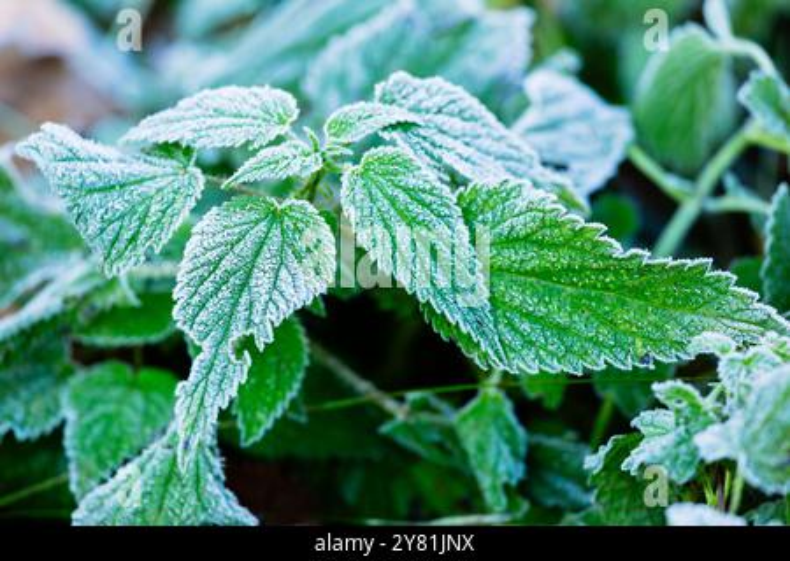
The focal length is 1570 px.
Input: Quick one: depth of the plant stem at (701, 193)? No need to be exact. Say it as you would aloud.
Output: fifty-two centimetres
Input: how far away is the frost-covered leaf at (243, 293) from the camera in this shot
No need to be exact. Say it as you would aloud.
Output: thirty-six centimetres
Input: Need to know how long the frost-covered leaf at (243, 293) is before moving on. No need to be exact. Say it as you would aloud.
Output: six centimetres
